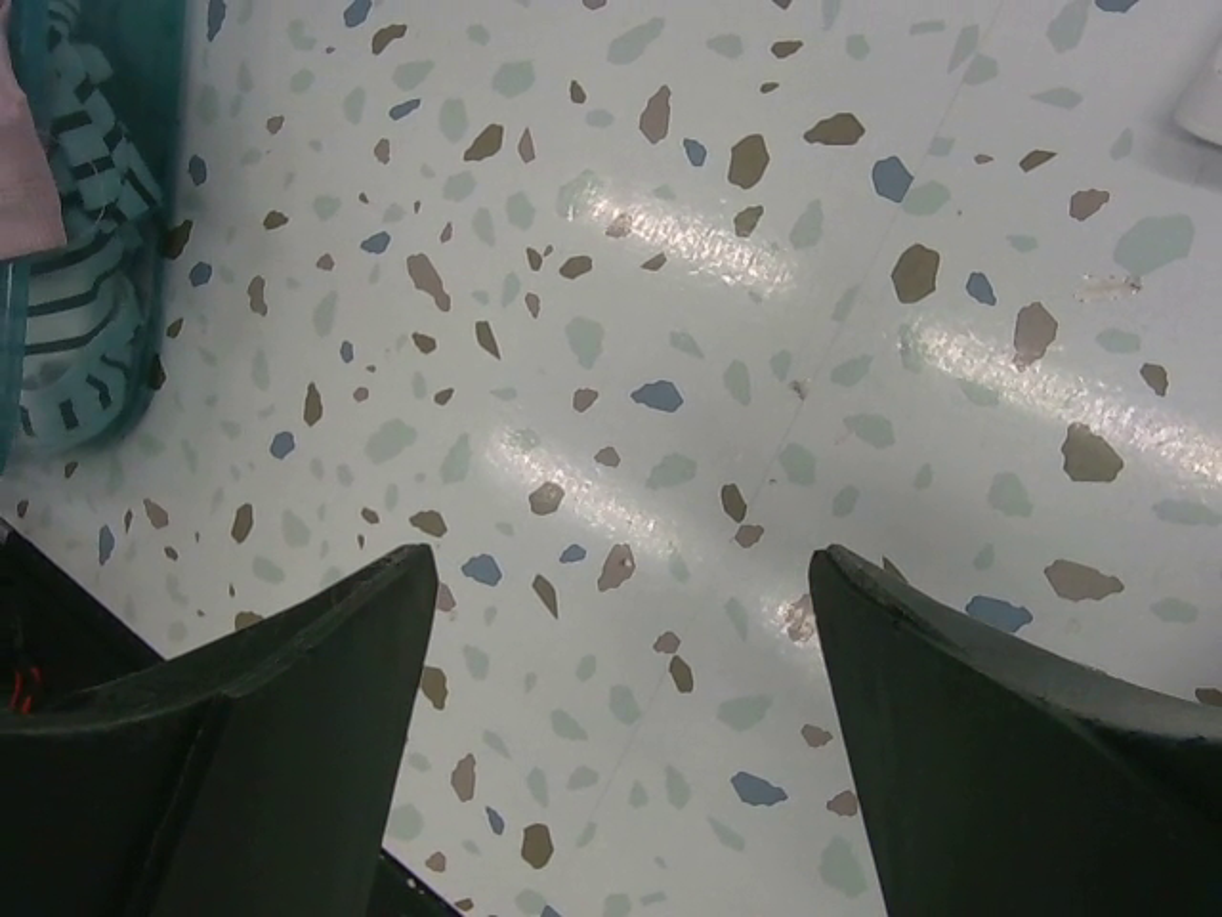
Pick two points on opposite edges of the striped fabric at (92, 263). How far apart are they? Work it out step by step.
Real size ≈ 17.3 cm
Edge pixels: (79, 445), (107, 64)
Apparent size = √((107 − 79)² + (445 − 64)²) = 382 px
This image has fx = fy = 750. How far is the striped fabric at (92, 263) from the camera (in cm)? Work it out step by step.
Depth = focal length × real size ÷ apparent size = 750 × 17.3 ÷ 382 = 34.0 cm
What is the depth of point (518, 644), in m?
0.304
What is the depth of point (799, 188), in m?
0.259
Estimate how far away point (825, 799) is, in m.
0.259
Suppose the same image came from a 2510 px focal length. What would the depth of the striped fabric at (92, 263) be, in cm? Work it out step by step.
Depth = focal length × real size ÷ apparent size = 2510 × 17.3 ÷ 382 = 113.7 cm
